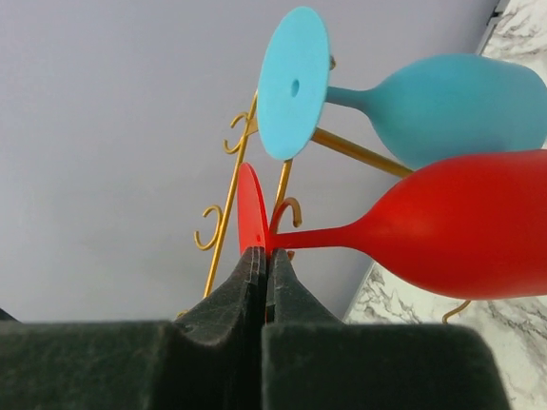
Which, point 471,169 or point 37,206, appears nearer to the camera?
point 471,169

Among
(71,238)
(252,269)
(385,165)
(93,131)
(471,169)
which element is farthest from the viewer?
(71,238)

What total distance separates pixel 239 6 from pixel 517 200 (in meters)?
0.42

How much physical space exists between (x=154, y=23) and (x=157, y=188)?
208mm

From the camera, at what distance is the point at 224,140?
0.52 meters

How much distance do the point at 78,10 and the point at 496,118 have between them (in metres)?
0.44

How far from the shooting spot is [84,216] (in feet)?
1.65

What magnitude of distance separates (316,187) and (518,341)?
32.8 centimetres

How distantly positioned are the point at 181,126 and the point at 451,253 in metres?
0.41

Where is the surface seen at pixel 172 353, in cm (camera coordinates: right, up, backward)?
(-1.0, -1.5, -3.7)

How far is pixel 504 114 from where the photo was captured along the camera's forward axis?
0.22 meters

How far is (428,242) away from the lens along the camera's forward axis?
16.7 cm

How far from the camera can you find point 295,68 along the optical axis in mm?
190

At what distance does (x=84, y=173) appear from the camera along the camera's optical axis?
48.5 centimetres

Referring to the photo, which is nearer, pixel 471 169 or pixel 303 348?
pixel 303 348

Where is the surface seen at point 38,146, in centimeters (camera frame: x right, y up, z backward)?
(-28.7, 7.1, -45.9)

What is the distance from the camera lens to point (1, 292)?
1.664 ft

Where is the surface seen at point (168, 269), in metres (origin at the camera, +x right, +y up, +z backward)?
(-0.158, -0.098, -0.567)

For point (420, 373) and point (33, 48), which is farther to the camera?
point (33, 48)

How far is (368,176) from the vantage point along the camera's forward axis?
603mm

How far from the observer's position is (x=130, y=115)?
1.564 feet

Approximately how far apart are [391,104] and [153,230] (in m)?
0.41

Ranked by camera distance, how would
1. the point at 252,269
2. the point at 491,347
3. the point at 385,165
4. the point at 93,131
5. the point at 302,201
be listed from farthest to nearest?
the point at 302,201, the point at 93,131, the point at 491,347, the point at 385,165, the point at 252,269
